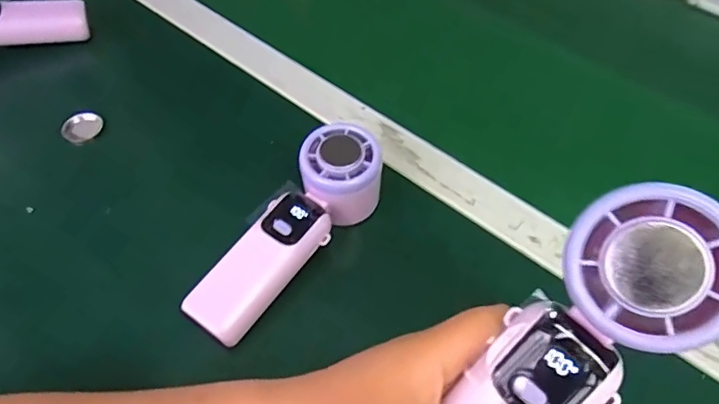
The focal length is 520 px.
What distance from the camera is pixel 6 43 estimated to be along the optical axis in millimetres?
481

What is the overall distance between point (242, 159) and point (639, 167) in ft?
1.852

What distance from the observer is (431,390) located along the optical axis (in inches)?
8.32

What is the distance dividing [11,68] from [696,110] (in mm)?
832

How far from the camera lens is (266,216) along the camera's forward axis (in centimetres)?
35.0

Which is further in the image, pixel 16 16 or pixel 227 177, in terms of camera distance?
pixel 227 177

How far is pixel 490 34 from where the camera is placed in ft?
2.479

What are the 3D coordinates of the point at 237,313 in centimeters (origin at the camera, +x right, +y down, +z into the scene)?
(-7.5, 6.8, 32.0)

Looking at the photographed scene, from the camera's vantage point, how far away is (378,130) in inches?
17.74

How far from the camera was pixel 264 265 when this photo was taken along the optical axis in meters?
0.330

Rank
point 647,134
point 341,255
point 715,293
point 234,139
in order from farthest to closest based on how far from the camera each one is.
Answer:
point 647,134 → point 234,139 → point 341,255 → point 715,293

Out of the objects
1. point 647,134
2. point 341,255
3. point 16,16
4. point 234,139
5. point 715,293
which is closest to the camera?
point 715,293

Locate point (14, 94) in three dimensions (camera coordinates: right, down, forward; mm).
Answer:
(-334, -104, 508)

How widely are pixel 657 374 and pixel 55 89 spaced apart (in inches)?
24.91

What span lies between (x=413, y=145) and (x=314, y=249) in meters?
0.143

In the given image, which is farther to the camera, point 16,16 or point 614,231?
point 16,16

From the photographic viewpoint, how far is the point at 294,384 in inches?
9.25

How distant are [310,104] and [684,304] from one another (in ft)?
1.147

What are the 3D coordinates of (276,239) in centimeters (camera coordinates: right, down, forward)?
(-5.4, 2.4, 33.8)

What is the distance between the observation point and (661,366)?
47.1cm

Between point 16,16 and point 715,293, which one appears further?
point 16,16

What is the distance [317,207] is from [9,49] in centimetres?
36.2

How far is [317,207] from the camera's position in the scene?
351 millimetres
